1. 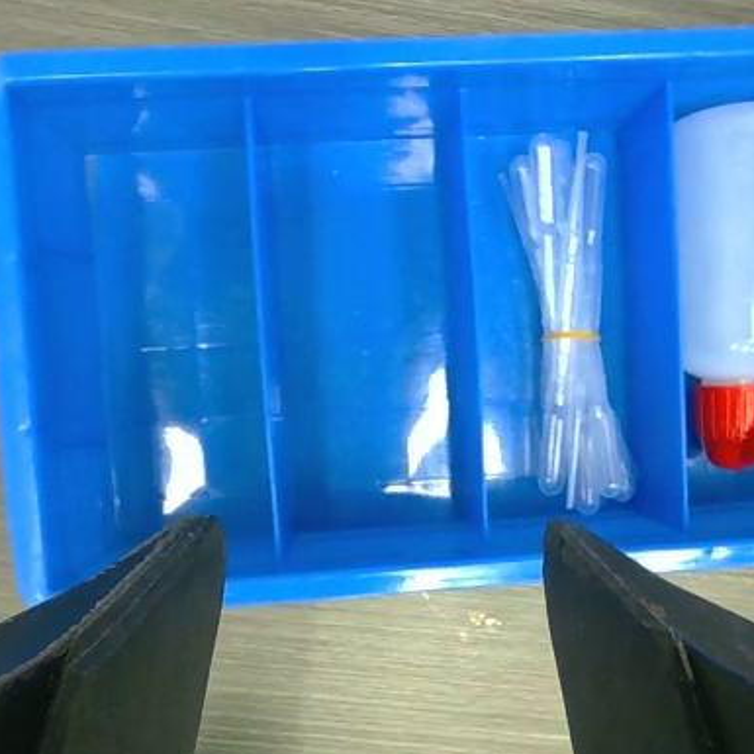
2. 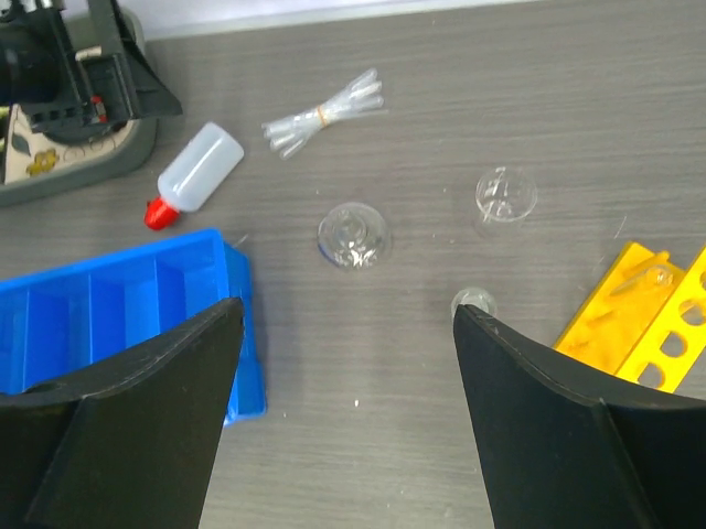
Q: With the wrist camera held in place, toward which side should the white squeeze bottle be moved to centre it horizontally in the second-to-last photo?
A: left
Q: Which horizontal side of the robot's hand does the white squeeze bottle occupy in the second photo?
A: left
